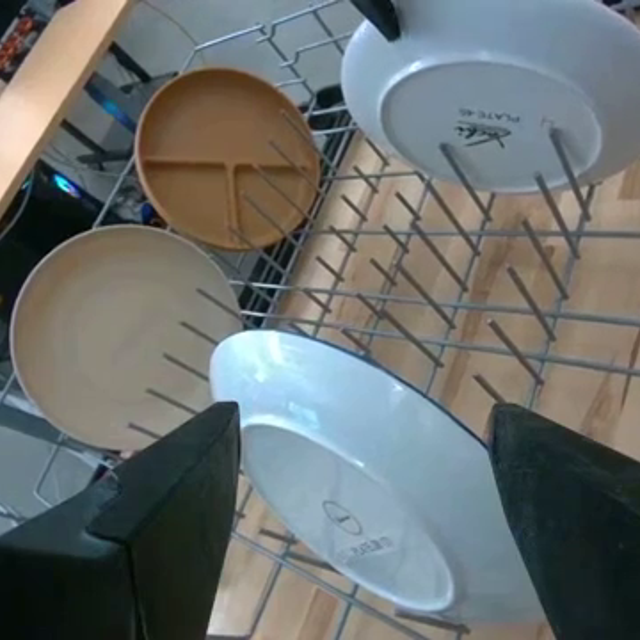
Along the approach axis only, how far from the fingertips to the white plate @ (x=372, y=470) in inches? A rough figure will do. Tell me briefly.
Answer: Approx. 4 inches.
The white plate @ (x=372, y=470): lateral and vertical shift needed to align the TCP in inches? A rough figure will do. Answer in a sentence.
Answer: The offset is 1 inch right and 3 inches down.
